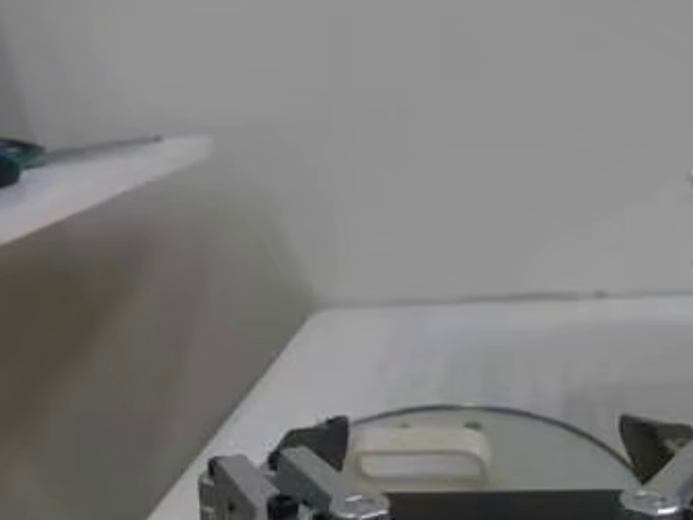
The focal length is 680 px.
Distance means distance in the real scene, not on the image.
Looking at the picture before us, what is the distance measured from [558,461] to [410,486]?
0.117 m

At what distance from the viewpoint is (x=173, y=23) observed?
726mm

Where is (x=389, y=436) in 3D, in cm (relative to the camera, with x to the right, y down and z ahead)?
(2.6, 10.2, 38.8)

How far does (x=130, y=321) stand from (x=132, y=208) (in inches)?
5.31

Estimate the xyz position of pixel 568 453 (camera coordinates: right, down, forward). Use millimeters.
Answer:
(153, 133, 446)

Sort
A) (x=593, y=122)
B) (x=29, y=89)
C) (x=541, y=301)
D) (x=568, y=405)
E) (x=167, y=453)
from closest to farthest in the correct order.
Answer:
1. (x=568, y=405)
2. (x=593, y=122)
3. (x=541, y=301)
4. (x=29, y=89)
5. (x=167, y=453)

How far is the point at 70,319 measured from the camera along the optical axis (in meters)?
0.847

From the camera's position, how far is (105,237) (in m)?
0.809

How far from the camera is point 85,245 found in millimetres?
816

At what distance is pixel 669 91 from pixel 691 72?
1.04 inches

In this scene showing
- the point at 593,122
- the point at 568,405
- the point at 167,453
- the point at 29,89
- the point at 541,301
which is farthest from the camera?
the point at 167,453

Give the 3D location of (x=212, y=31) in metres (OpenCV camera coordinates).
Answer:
(-0.132, -0.232, 0.718)

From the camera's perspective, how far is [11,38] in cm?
77.6

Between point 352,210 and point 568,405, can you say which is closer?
point 568,405

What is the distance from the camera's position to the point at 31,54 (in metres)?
0.775

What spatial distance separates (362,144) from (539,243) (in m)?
0.213

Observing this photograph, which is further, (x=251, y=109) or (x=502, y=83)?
(x=251, y=109)

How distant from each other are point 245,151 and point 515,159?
286 millimetres

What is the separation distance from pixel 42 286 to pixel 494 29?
589 millimetres

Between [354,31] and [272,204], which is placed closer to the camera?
[354,31]

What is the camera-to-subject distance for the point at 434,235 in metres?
0.721

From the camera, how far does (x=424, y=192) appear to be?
71.0 cm

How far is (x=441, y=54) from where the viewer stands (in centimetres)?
66.5
